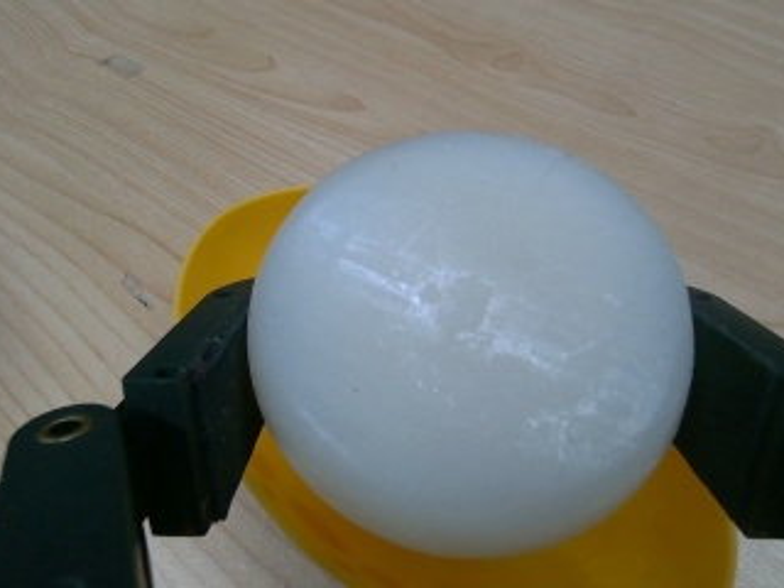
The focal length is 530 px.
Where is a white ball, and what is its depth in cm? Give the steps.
Pixel: (471, 324)
Endpoints: (251, 344), (692, 344)
Size in the image = 692 − 251 = 441 px
Actual size ≈ 6.2 cm
Distance from the camera = focal length × actual size / size in the image = 530 × 6.2 / 441 = 7.5 cm
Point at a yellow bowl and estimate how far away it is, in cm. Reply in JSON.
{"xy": [662, 545], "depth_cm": 9.2}
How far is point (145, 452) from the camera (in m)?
0.07
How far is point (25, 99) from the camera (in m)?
0.24
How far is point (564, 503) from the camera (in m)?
0.06
